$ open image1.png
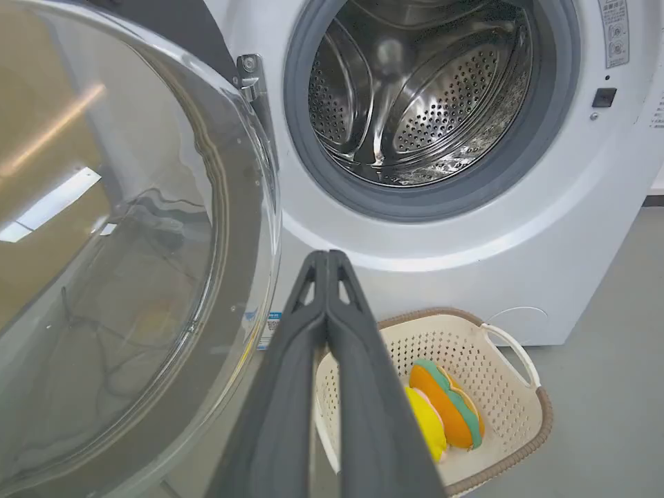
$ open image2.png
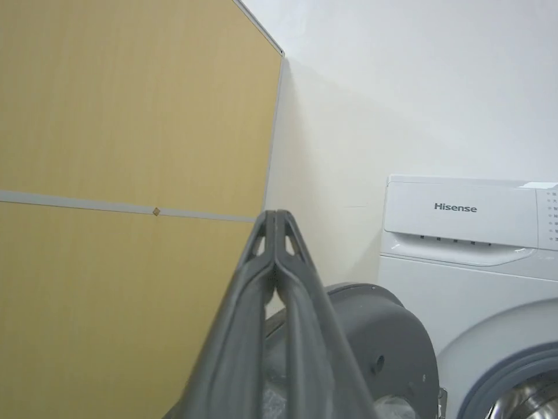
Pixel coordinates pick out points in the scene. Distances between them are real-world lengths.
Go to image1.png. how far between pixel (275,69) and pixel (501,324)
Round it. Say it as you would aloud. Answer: Fifty-five centimetres
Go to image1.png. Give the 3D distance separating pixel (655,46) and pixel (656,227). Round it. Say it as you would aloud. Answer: Eighty-eight centimetres
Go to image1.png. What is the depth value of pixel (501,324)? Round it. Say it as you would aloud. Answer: Sixty centimetres
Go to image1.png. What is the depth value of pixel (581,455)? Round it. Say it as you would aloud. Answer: Fifty-two centimetres
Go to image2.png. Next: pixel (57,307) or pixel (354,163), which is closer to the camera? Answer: Pixel (57,307)
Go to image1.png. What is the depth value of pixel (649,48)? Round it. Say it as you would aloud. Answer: Thirty-three centimetres
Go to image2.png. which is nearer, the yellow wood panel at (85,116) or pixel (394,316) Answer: Pixel (394,316)
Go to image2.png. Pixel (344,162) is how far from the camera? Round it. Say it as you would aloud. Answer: Ninety-eight centimetres
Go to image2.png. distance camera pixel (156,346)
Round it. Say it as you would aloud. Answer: Seventy-five centimetres
